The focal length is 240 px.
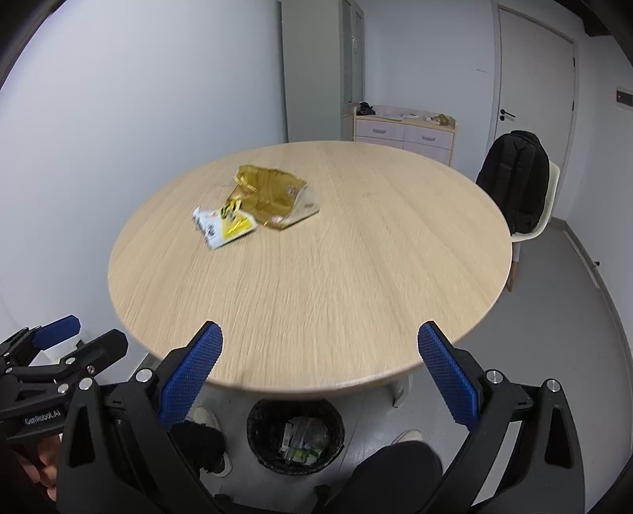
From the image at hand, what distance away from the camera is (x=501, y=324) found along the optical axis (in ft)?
3.20

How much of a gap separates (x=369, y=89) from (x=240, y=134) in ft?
4.44

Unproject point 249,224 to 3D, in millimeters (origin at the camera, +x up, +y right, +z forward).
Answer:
(47, -103, 334)

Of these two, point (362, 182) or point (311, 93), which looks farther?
point (311, 93)

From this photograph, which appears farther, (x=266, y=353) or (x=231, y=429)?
(x=231, y=429)

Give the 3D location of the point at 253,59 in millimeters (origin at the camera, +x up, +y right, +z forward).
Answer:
(1140, -394, 1010)

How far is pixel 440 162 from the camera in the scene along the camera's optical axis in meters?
1.59

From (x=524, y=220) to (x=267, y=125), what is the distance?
152.3cm

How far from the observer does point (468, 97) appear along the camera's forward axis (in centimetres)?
150.4

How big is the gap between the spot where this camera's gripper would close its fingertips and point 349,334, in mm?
88

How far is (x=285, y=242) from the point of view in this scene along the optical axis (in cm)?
32.0

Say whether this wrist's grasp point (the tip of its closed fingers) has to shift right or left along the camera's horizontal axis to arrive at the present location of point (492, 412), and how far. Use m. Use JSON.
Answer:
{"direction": "right", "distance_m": 0.049}

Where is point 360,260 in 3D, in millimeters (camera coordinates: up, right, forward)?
(-3, 45, 287)

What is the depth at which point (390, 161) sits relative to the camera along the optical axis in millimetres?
591

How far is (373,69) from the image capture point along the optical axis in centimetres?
165.3

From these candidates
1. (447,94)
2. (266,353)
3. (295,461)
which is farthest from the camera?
(447,94)

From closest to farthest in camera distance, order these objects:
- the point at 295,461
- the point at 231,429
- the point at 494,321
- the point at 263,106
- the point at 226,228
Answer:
the point at 226,228
the point at 295,461
the point at 231,429
the point at 494,321
the point at 263,106

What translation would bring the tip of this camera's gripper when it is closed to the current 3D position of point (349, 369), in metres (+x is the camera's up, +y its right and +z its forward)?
(-0.054, 0.021, 0.052)

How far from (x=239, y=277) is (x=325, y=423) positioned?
618mm

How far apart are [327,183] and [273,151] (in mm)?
347

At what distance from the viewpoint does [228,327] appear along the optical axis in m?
0.22

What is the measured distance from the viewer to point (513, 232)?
2.749 ft

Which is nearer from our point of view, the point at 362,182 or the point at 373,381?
the point at 373,381

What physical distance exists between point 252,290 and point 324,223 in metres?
0.15

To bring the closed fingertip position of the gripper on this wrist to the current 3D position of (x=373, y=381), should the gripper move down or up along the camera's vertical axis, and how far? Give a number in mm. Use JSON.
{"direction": "down", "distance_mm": 62}

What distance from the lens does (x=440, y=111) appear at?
1.69 meters

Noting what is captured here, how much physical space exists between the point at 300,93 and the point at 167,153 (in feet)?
3.07
